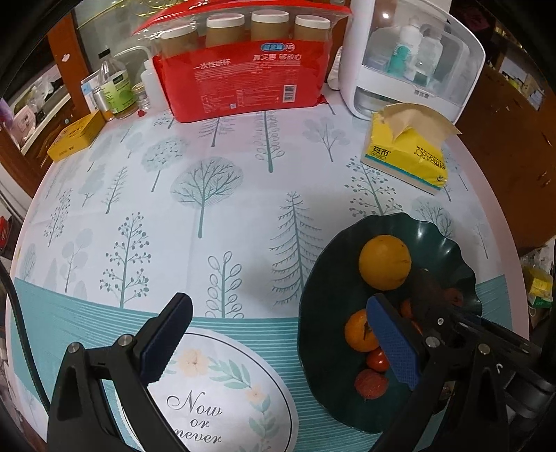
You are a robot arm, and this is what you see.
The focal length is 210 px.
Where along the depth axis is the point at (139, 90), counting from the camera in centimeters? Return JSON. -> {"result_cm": 31.5}
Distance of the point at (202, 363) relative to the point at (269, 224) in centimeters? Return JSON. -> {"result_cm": 16.3}
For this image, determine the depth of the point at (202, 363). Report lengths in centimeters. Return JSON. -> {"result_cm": 16.8}
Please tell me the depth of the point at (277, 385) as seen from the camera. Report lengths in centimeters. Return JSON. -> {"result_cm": 16.2}
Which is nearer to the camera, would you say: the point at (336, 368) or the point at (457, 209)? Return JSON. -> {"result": "point at (336, 368)"}
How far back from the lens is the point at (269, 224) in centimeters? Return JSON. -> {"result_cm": 23.5}
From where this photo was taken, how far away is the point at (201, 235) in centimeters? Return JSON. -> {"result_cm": 22.7}
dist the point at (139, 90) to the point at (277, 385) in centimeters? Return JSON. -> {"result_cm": 56.8}
